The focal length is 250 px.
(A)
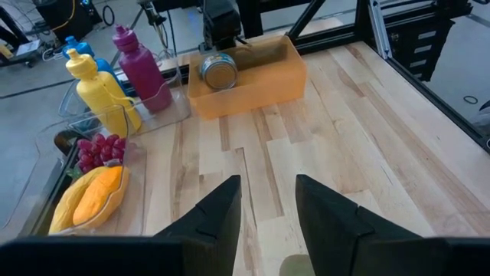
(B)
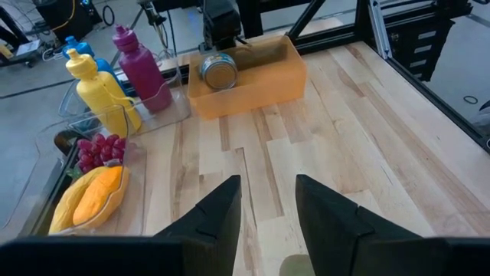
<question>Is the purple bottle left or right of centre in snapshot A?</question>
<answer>left</answer>
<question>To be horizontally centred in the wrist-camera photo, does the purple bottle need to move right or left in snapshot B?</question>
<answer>right</answer>
